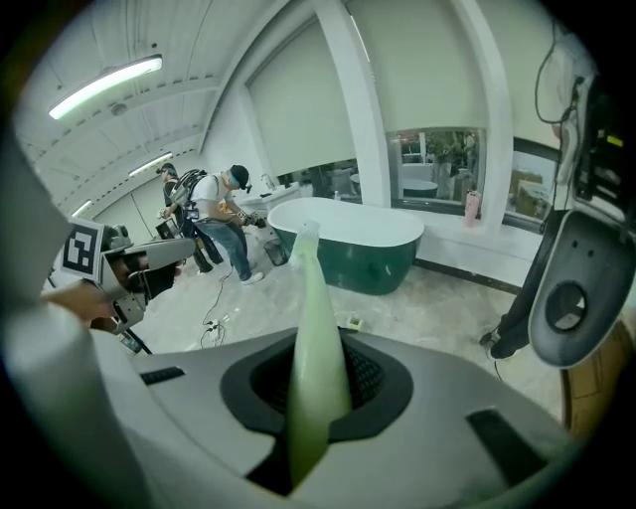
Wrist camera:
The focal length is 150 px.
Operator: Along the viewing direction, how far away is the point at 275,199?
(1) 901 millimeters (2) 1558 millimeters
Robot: 2
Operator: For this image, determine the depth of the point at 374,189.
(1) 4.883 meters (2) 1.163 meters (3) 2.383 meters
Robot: 2
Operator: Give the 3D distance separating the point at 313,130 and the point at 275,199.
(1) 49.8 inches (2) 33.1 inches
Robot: 2
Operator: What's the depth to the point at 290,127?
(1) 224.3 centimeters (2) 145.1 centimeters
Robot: 2
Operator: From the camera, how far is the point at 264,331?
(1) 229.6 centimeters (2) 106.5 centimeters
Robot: 2
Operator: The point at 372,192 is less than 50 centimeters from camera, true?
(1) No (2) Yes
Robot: 1
